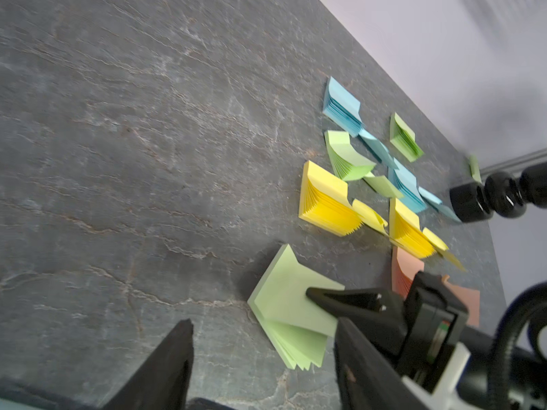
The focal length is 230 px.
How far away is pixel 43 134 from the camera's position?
0.162 m

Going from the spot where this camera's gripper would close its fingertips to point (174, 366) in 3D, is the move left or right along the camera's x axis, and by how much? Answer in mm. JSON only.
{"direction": "left", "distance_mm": 27}

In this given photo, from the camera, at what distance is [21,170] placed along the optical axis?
0.151 metres

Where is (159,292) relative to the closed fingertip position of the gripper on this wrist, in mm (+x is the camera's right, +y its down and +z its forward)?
(-87, 17, 86)

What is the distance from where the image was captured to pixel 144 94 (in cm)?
21.5

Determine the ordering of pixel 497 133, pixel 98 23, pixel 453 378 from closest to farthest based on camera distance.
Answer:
pixel 453 378 < pixel 98 23 < pixel 497 133

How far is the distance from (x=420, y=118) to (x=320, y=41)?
36.4cm

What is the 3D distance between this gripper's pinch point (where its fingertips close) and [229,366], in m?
0.136

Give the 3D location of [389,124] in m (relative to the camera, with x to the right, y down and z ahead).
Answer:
(0.248, -0.163, 0.512)

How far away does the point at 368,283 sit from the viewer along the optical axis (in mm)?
335

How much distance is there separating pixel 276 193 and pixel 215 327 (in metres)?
0.148

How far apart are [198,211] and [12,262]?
5.05 inches

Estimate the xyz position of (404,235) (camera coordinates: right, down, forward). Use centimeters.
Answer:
(20.4, 4.4, 37.8)

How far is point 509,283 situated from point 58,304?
916 mm

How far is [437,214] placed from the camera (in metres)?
0.528

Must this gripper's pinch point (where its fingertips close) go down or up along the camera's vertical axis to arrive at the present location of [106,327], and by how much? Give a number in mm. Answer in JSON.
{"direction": "down", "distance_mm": 32}

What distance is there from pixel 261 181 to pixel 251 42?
199mm

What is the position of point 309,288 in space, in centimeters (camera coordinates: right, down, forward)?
(3.1, 6.8, 20.2)

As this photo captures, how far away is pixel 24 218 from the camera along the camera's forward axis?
14.6 cm

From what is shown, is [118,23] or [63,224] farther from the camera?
[118,23]

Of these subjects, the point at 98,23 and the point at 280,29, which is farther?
the point at 280,29

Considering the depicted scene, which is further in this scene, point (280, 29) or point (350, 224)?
point (280, 29)

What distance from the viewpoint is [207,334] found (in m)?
0.195

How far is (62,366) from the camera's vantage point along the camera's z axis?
0.459ft

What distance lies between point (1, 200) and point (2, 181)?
0.012m

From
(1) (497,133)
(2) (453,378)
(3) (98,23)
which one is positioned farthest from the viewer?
(1) (497,133)

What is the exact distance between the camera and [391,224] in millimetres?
401
